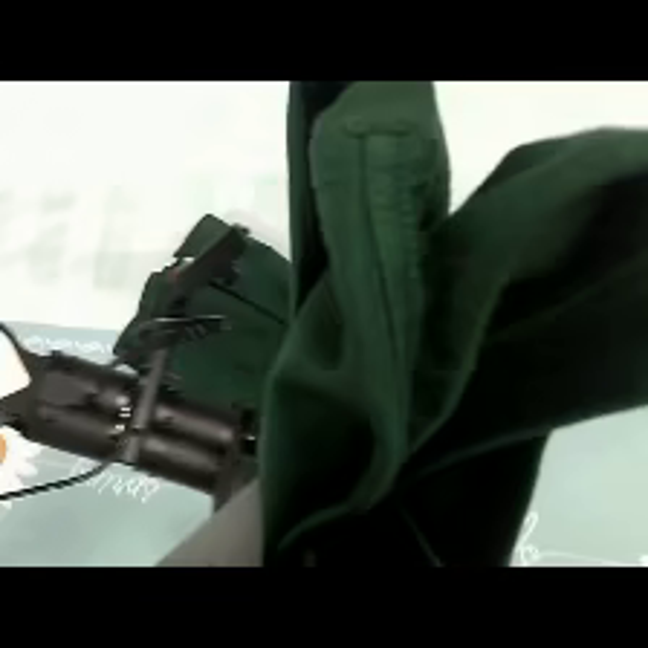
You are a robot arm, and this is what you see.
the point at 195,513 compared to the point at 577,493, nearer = the point at 577,493
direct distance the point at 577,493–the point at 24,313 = 52.1 centimetres
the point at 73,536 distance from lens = 59.1 centimetres
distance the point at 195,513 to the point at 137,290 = 21.3 centimetres
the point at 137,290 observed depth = 61.9 centimetres
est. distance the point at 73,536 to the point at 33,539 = 4.2 centimetres
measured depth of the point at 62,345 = 63.6 centimetres
